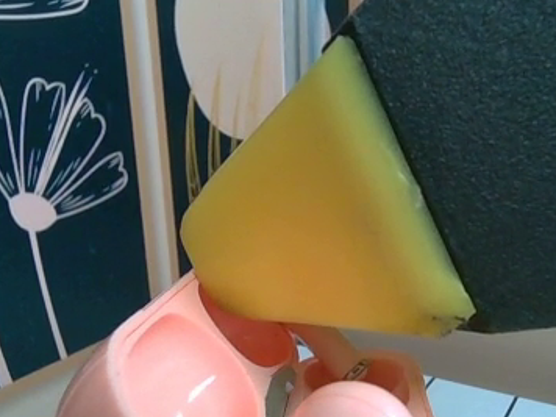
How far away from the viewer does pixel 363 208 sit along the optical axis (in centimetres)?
6.6

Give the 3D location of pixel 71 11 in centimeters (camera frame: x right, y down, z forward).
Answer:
(-16.8, -16.0, 54.9)

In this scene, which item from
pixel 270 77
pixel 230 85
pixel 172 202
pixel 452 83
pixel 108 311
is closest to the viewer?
pixel 452 83

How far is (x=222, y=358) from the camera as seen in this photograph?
7.4 centimetres

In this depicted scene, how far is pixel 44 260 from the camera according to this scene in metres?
0.541

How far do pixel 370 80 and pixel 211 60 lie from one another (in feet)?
2.139

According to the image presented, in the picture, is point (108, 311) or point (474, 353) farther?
point (474, 353)

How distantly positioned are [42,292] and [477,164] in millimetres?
534

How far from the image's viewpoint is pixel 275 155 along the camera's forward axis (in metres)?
0.071

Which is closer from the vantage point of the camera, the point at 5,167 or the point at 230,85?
the point at 5,167

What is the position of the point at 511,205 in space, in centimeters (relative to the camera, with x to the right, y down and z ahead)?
(2.4, 0.0, 6.2)

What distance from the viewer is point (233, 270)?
83mm

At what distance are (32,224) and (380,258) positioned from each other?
1.669 ft

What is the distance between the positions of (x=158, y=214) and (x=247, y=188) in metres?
0.582

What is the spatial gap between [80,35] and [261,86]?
10.18 inches

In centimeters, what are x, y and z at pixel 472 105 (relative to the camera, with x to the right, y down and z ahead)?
(1.9, -1.0, 6.1)

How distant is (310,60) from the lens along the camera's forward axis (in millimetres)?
797

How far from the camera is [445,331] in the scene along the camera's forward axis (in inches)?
2.59

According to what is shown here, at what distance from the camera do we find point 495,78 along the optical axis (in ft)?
0.198

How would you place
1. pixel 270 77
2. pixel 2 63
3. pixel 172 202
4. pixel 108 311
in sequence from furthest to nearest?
pixel 270 77 → pixel 172 202 → pixel 108 311 → pixel 2 63

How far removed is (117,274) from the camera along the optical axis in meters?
0.609

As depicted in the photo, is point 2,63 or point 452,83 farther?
point 2,63
